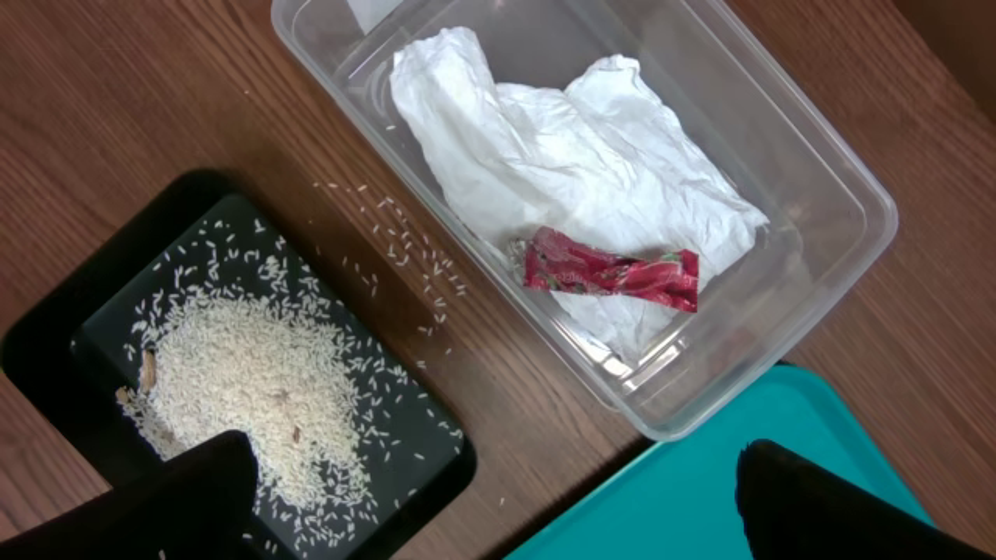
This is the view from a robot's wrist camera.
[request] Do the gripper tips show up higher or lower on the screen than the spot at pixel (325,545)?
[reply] In the picture, the gripper tips appear higher than the spot at pixel (325,545).
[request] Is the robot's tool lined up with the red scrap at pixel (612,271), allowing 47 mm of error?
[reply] no
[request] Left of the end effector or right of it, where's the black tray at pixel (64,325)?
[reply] It's left for the black tray at pixel (64,325).
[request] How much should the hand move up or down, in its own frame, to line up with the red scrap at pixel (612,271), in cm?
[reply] The gripper's vertical error to the red scrap at pixel (612,271), expressed in its own frame, is 7.1 cm down.
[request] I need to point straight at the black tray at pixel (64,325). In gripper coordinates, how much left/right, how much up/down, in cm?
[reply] The gripper should go 30.2 cm to the left and 10.8 cm down.
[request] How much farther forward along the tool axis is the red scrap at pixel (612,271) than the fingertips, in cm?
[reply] Estimated 23.7 cm.
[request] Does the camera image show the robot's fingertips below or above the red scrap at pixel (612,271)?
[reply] In the camera image, the robot's fingertips are below the red scrap at pixel (612,271).
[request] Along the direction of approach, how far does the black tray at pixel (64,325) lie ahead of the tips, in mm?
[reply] I'd say 227 mm.
